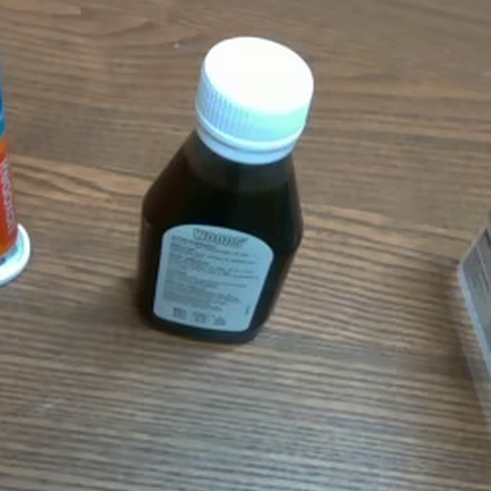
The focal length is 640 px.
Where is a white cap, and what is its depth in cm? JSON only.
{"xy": [255, 93], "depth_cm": 15.9}
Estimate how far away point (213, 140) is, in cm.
16.9
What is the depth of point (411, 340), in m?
0.264
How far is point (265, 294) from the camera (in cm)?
21.8
